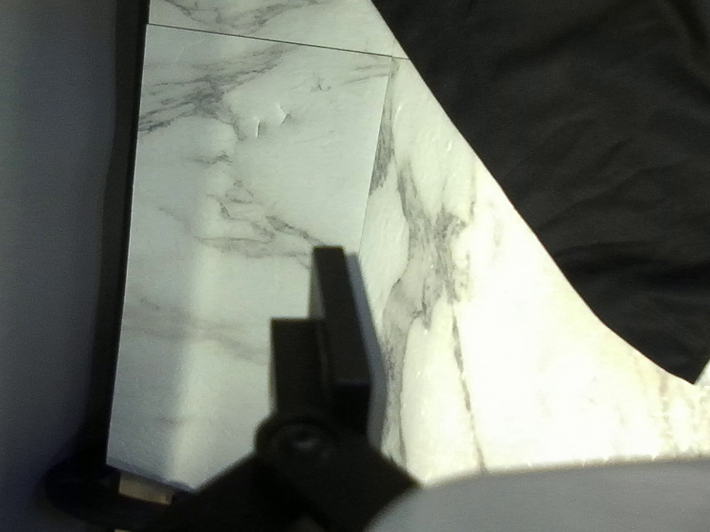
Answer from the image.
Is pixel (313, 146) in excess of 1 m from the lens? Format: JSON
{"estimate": false}
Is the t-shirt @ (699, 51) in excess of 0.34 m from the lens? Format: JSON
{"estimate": true}
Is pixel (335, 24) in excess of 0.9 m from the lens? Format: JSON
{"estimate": false}
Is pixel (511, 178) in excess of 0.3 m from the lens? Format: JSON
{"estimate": true}
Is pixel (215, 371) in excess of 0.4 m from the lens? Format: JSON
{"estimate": true}
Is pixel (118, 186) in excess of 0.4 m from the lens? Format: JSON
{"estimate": true}
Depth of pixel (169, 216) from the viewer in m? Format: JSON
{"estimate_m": 0.535}
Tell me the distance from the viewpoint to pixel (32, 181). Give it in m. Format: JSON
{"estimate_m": 0.478}
